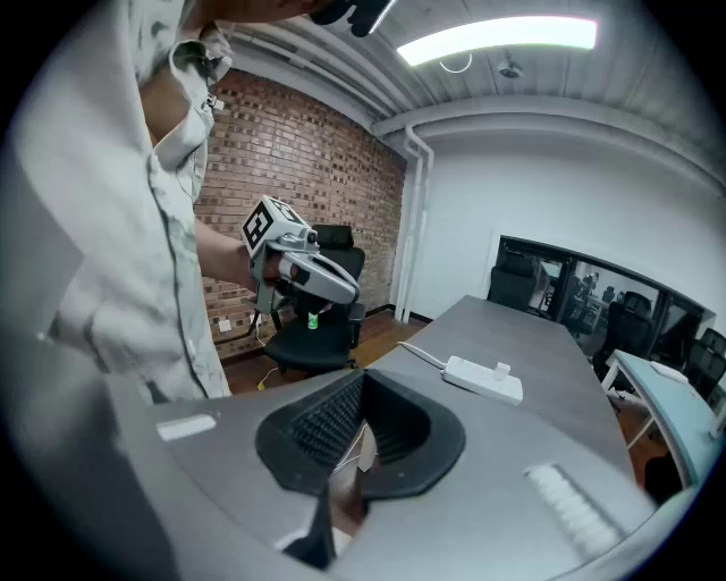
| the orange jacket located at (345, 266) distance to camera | no orange jacket in view |
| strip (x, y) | (482, 381) |
